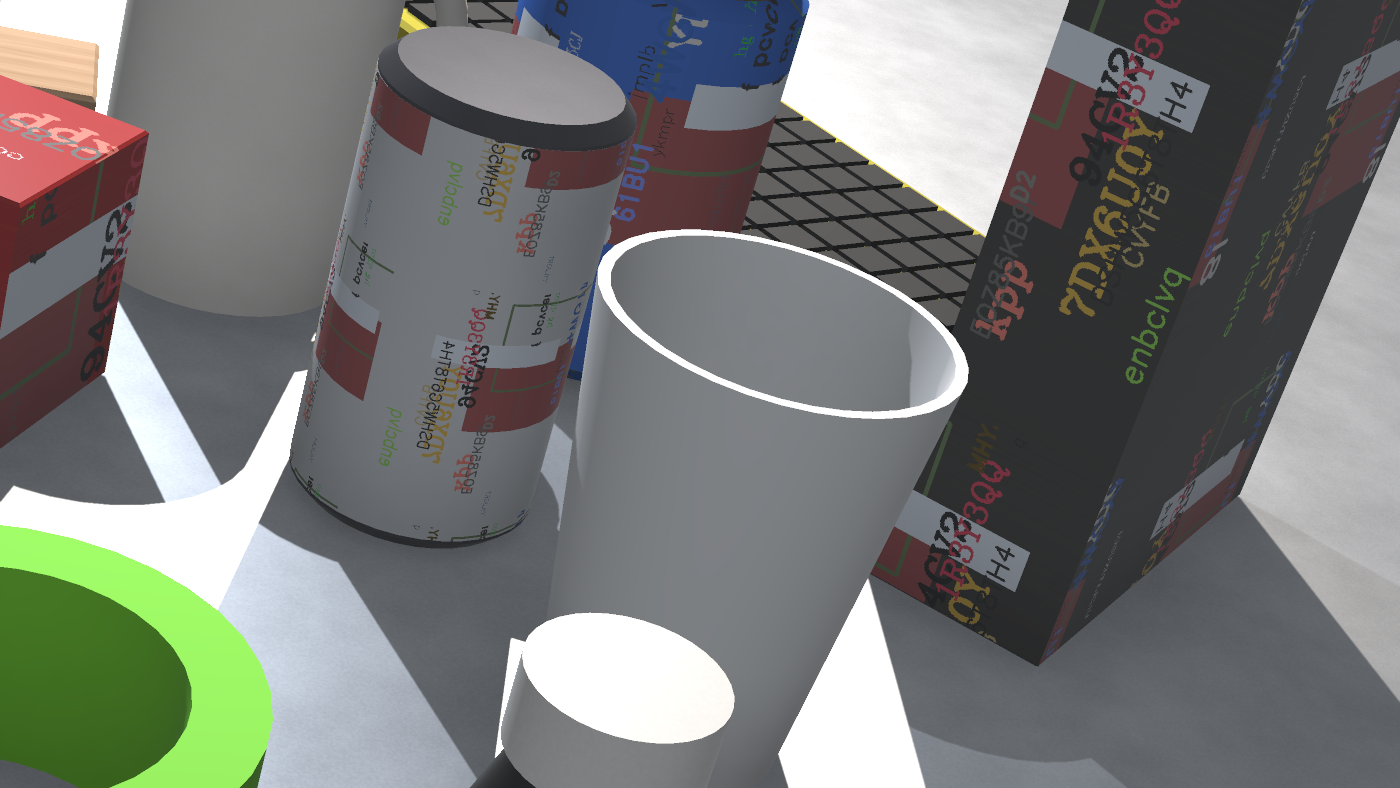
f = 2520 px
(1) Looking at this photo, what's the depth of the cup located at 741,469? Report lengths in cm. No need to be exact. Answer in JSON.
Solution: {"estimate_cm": 54}
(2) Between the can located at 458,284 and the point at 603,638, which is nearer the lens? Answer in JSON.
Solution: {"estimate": "point at 603,638"}
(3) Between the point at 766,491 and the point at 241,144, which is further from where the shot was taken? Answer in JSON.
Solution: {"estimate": "point at 241,144"}
